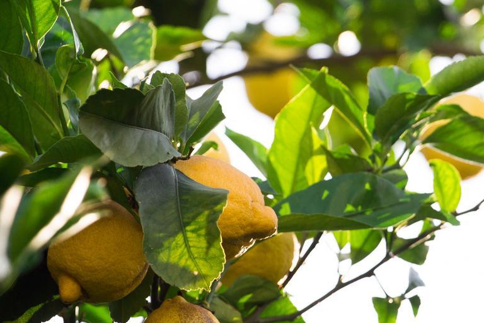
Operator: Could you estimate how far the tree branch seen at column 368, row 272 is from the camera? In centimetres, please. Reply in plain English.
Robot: The camera sees the tree branch seen at column 368, row 272 at a depth of 115.0 cm.
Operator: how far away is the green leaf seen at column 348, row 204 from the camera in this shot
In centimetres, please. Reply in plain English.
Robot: From the lens, the green leaf seen at column 348, row 204 is about 101.7 cm away.
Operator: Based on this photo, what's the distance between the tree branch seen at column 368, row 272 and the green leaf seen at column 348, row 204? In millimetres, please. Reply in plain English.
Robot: The distance separating the tree branch seen at column 368, row 272 and the green leaf seen at column 348, row 204 is roughly 148 mm.
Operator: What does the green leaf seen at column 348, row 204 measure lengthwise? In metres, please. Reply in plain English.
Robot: The true length of the green leaf seen at column 348, row 204, not its pixel size, is 0.117 m.
